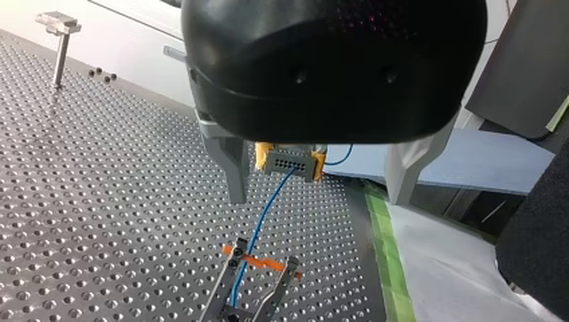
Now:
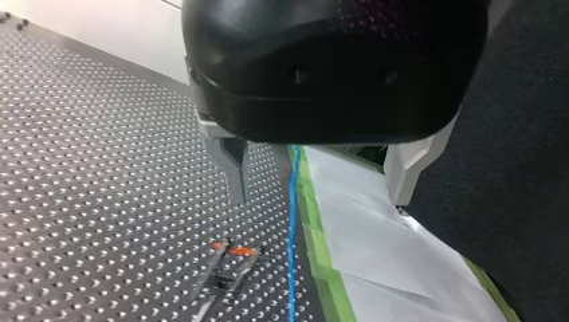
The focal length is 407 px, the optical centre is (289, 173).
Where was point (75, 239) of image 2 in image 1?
[96, 269]
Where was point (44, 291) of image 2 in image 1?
out of view
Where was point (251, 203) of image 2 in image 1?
[317, 255]
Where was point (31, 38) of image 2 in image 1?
[115, 88]
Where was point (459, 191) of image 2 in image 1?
out of view
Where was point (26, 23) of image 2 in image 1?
[114, 77]
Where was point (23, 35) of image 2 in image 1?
[108, 85]
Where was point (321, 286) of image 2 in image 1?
out of view
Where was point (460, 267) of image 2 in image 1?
out of view
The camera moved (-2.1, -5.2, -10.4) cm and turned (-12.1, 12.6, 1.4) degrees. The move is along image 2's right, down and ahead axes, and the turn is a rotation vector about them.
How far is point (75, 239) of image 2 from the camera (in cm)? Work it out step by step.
Same point in image 1: (96, 269)
Lens distortion: small
With the camera's turn undone = (96, 269) rotated by (12.1, -12.6, -1.4) degrees = (-18, 195)
Parallax in x = -18 - 75 = -93 px
Pixels from centre = -18 - 289 = -307 px
Depth = (focal length * move right - pixels from centre * move ahead) / parallax = (407 * (-2.1) - (-307) * (-10.4)) / (-93) = (-854.7 - 3192.8) / (-93) = -4047.5 / (-93) = 43.5 cm
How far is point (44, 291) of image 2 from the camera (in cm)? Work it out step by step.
Same point in image 1: out of view, so can't triangulate
Depth: about 37.2 cm
